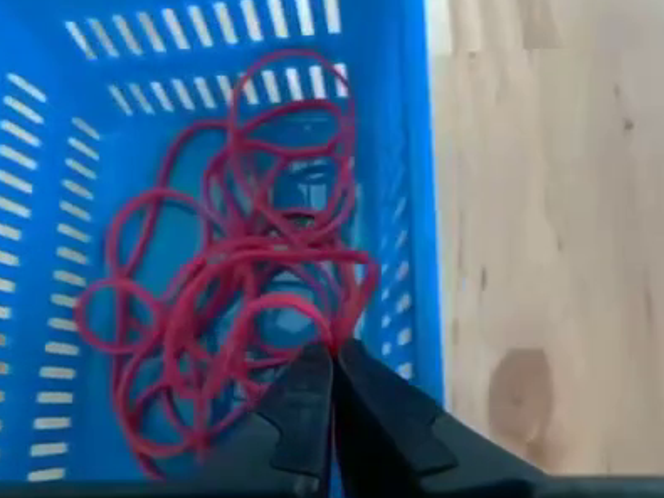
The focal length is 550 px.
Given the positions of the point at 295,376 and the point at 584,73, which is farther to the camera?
the point at 584,73

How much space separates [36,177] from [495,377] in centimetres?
13.9

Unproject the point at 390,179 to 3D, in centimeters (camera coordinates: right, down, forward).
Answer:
(1.4, -1.7, 13.5)

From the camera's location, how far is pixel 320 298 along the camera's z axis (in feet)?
0.509

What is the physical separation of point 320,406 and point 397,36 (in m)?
0.086

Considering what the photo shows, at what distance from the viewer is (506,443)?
5.76 inches

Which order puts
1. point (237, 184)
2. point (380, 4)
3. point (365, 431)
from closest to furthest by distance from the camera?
1. point (365, 431)
2. point (380, 4)
3. point (237, 184)

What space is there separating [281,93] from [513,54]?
0.073 meters

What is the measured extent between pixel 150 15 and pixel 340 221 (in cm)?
7.5

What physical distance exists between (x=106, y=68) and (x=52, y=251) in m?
0.056

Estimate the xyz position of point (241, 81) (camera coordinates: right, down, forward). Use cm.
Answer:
(-2.7, -4.9, 16.0)

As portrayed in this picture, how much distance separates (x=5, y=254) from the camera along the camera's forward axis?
135 mm

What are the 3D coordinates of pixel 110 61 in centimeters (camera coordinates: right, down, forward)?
(-6.4, -5.4, 15.5)

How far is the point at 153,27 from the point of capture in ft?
0.477

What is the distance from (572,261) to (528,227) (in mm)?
15

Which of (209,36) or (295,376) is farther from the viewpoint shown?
(209,36)

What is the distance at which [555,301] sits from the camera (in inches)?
6.09

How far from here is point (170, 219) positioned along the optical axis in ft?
0.558

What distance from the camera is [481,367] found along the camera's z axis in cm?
15.2

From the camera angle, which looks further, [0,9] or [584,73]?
[584,73]

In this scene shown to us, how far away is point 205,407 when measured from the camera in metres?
0.147

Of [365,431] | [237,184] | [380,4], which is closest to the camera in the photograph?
[365,431]

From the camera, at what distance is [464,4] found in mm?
183
